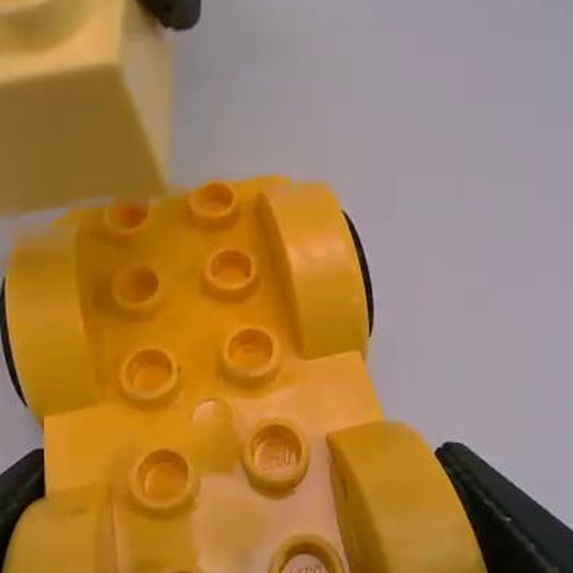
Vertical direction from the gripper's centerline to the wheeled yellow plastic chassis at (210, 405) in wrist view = Up.
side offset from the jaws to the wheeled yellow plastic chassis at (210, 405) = Left by 0.6cm.
